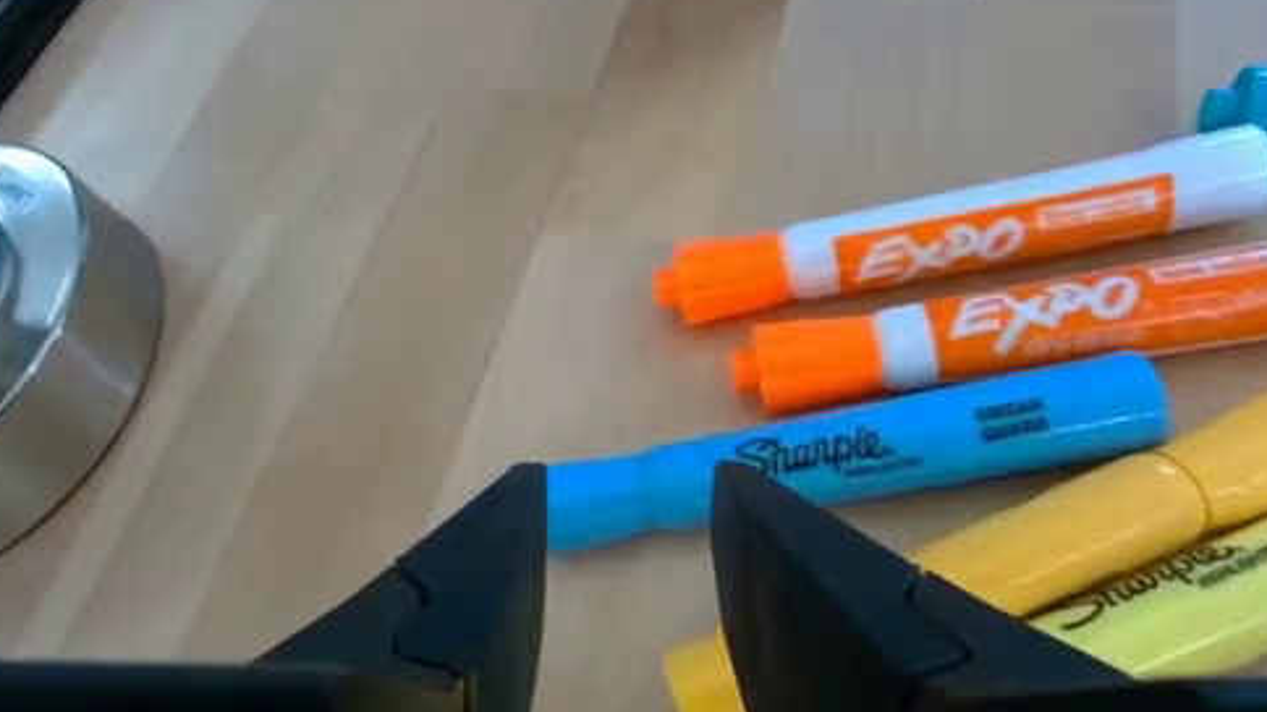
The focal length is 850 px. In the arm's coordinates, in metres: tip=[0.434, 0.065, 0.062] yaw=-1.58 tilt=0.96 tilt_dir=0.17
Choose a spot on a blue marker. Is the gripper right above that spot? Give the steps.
Blue marker: at (859, 448)
Spot straight below the gripper: (691, 631)
Gap right in the picture ~ 0.035 m
Gap up in the picture ~ 0.028 m
Picture right, in the arm's axes = (cos(yaw), sin(yaw)) = (cos(-1.58), sin(-1.58)) = (-0.009, -1.000)
Picture up, in the arm's axes = (-sin(yaw), cos(yaw)) = (1.000, -0.009)
Move = gap right * picture right + gap up * picture up = 0.035 * (-0.009, -1.000) + 0.028 * (1.000, -0.009) = (0.028, -0.035) m
New position = tip + move = (0.434, 0.065) + (0.028, -0.035) = (0.462, 0.030) m
Length of the move = sqrt(0.028**2 + (-0.035)**2) = 0.045 m
Lined up (within 0.02 m)? 0.045 >= 0.02, so no
